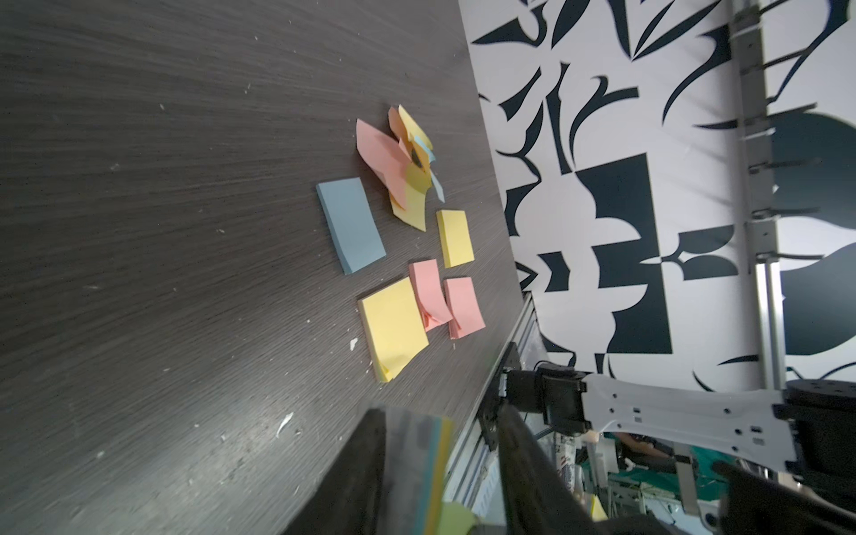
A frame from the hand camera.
Question: Suppose a haze effect is added that grows stronger toward the bottom of the picture; which of the blue page at (355, 235) or the yellow paper page at (397, 337) looks hazier?
Answer: The yellow paper page.

Question: Would it be wrong to say the gripper is to the right of the blue page at (355, 235) in the wrist camera image?
Answer: No.

